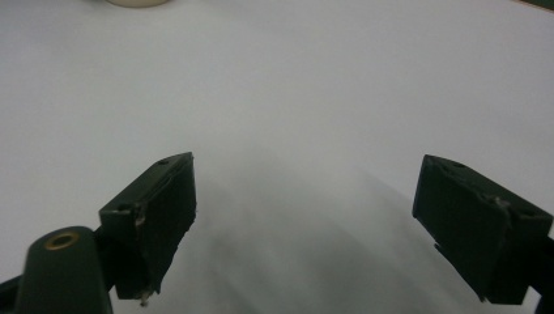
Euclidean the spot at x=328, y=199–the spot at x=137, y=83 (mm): 136
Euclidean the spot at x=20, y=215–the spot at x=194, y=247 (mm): 78
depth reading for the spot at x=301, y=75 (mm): 193
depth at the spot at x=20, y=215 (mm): 124
